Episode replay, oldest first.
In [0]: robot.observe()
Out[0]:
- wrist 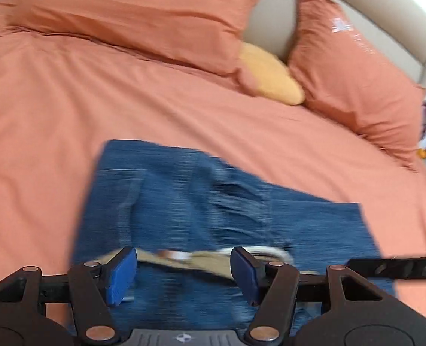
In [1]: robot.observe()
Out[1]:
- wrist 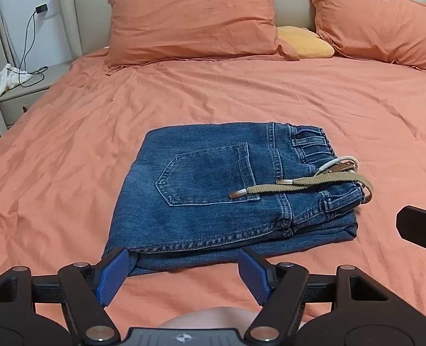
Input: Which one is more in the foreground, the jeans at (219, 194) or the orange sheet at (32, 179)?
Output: the jeans
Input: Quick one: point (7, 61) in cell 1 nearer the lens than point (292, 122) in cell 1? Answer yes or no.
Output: no
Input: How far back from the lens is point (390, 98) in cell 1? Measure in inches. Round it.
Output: 26 inches
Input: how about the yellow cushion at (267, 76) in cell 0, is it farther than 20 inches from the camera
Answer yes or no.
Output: yes
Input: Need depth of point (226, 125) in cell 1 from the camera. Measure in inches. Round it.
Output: 20 inches
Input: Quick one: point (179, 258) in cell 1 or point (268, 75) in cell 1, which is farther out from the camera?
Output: point (268, 75) in cell 1
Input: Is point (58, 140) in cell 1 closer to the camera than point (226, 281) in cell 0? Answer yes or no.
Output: no
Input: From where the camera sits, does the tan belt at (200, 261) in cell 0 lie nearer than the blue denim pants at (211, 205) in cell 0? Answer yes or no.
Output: yes
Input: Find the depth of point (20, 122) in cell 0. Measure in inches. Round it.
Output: 13 inches
